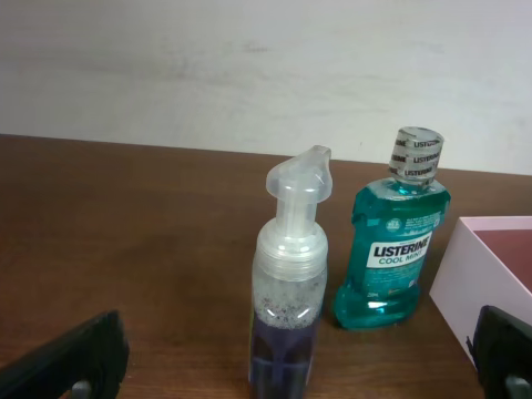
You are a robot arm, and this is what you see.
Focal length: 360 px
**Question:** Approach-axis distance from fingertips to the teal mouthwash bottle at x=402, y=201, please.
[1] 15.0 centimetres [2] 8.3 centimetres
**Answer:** 1

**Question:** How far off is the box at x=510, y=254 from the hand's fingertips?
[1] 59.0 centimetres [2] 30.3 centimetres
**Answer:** 2

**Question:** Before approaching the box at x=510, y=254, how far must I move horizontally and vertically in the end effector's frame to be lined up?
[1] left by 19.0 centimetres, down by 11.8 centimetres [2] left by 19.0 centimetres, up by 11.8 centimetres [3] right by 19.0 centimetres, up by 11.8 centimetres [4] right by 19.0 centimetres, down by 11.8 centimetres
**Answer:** 4

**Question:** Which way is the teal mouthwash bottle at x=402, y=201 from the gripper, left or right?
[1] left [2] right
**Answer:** 2

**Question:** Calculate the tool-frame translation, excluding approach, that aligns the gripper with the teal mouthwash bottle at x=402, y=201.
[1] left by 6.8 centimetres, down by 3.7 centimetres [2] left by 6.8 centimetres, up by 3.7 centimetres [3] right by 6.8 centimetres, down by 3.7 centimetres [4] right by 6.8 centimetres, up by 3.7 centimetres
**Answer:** 3

